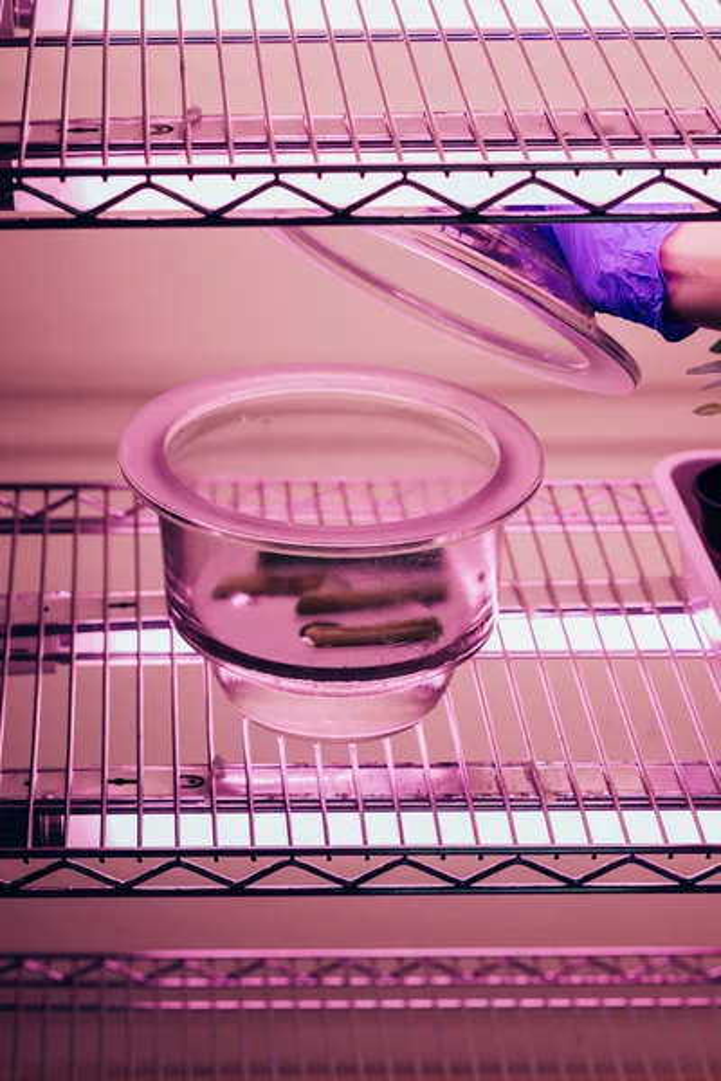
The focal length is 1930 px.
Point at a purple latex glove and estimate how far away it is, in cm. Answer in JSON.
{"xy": [620, 269], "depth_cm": 120.6}
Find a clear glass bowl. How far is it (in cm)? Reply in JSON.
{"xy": [330, 535], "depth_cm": 111.0}
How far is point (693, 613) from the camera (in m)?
1.32
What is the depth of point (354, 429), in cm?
134.8
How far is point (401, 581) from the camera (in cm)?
114.1
